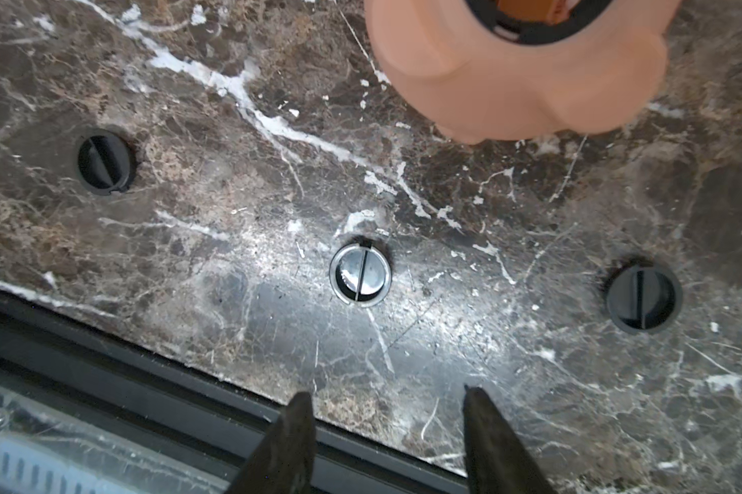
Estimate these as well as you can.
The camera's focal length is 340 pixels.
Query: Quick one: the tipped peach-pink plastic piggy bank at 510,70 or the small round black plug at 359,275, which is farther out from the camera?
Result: The small round black plug.
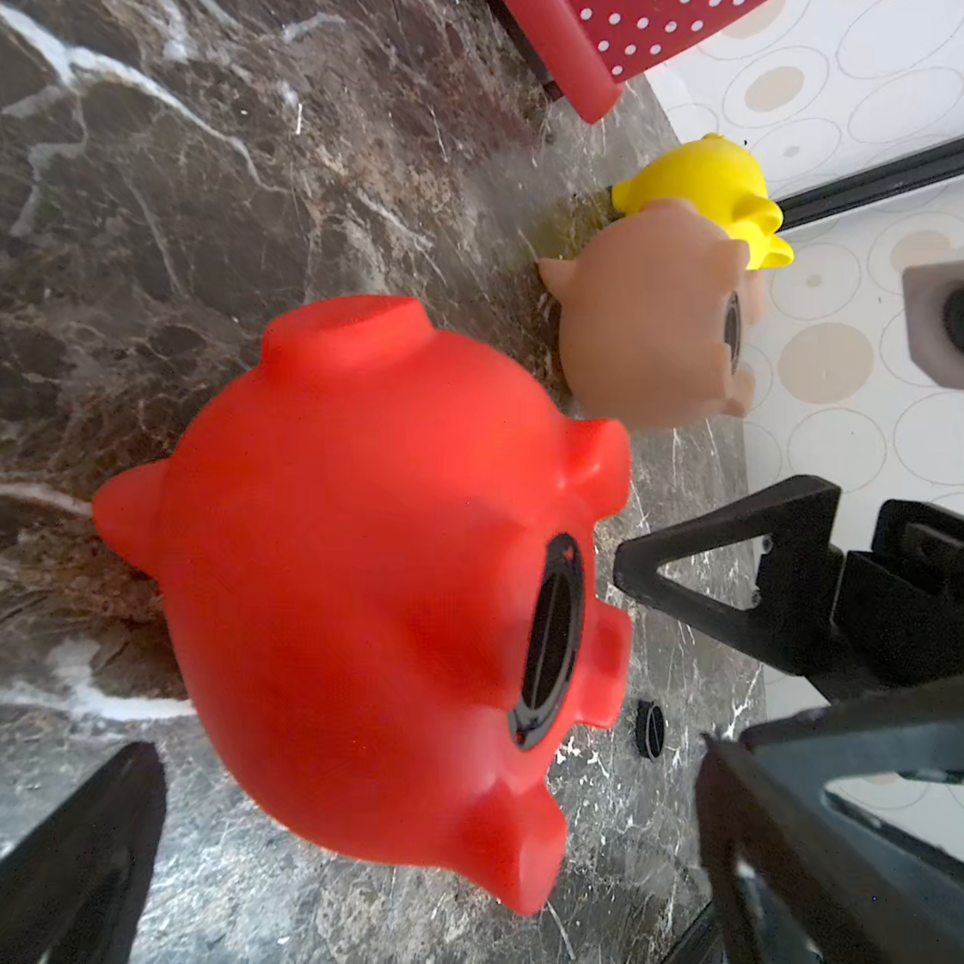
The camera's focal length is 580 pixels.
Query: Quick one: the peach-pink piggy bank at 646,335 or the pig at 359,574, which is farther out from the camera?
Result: The peach-pink piggy bank.
